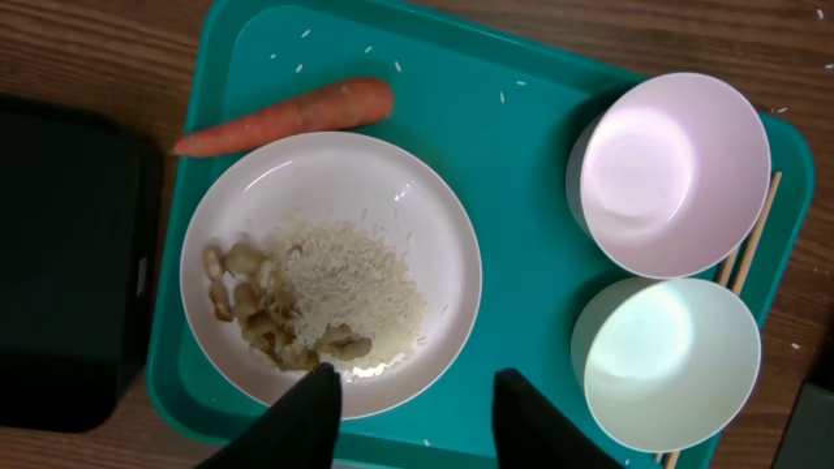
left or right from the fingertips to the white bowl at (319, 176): Left
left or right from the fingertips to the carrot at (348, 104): Left
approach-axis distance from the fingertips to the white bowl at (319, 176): 0.182 m
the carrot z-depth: 0.239 m
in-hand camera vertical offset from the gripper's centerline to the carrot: Up: 0.033 m
